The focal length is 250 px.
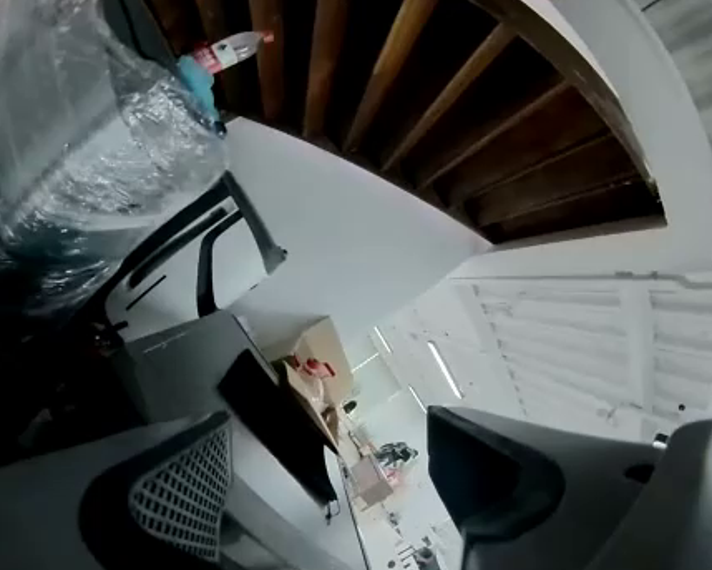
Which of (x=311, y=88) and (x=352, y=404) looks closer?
(x=311, y=88)

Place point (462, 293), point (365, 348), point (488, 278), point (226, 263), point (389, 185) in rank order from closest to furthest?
1. point (226, 263)
2. point (389, 185)
3. point (488, 278)
4. point (462, 293)
5. point (365, 348)

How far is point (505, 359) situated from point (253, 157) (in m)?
3.207

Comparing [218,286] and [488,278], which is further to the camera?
[488,278]

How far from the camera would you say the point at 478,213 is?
1656 millimetres

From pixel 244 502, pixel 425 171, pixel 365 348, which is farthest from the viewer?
pixel 365 348

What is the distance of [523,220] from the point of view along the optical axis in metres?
1.510

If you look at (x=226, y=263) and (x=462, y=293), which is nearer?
(x=226, y=263)

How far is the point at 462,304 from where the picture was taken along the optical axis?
264.0 centimetres

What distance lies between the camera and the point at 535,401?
2468 mm

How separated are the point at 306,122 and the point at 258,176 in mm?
461

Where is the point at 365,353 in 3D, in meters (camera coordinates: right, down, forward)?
(0.249, 1.649, 5.948)

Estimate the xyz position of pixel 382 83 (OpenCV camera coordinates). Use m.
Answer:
(0.132, -0.896, 0.948)

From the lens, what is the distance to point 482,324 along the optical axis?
2.609 meters

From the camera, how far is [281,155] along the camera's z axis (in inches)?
58.75

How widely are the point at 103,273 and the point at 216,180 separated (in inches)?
16.38

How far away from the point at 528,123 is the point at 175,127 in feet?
4.104

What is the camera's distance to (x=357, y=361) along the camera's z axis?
19.420 feet

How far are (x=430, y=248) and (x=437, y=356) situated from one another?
2.537 meters

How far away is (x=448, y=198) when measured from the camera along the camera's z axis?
5.311ft

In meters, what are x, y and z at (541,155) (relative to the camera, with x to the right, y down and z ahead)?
(0.820, -0.563, 0.903)

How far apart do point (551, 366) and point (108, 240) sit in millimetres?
2992

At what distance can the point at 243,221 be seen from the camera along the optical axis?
38.40 inches
